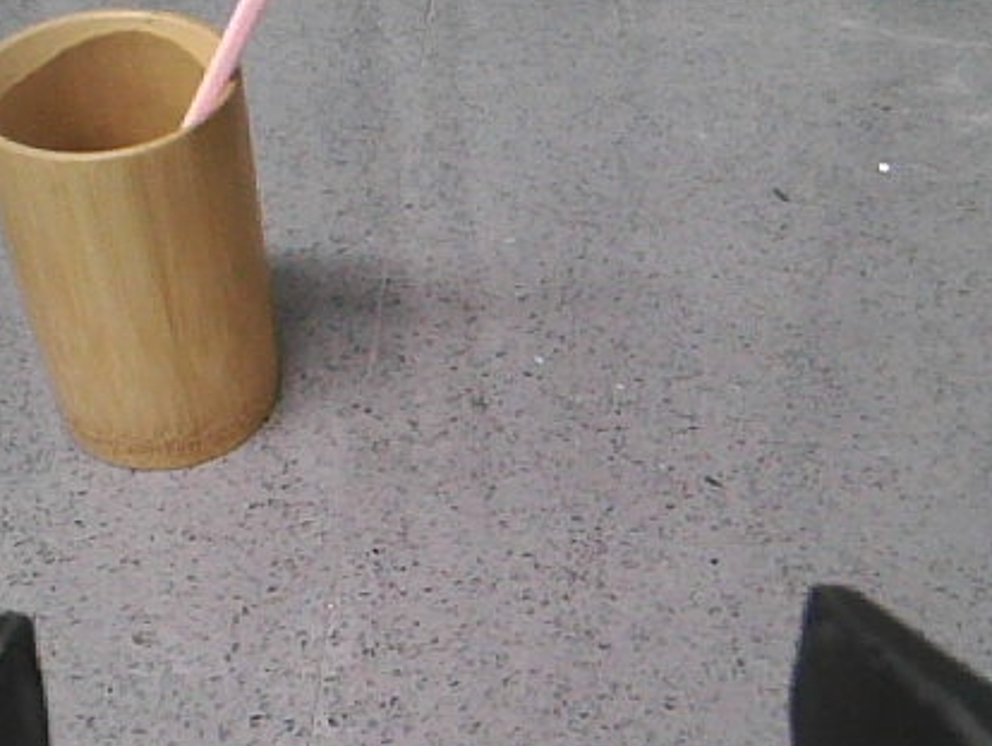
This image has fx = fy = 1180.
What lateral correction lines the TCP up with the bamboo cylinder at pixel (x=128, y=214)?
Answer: Left 3.2 inches
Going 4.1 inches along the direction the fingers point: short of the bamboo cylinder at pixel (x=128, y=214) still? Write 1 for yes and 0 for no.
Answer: 1
